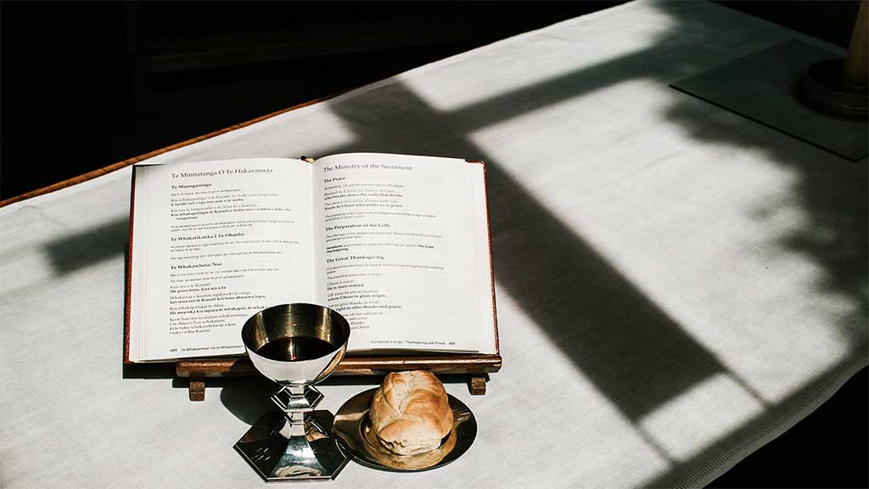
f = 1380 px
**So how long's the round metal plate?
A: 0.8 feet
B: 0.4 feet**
B

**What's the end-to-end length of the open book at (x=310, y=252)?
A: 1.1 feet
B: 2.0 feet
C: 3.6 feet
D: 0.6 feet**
A

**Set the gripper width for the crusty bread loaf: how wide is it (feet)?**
0.2 feet.

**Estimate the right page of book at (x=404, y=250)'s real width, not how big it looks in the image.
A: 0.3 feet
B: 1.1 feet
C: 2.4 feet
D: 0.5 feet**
D

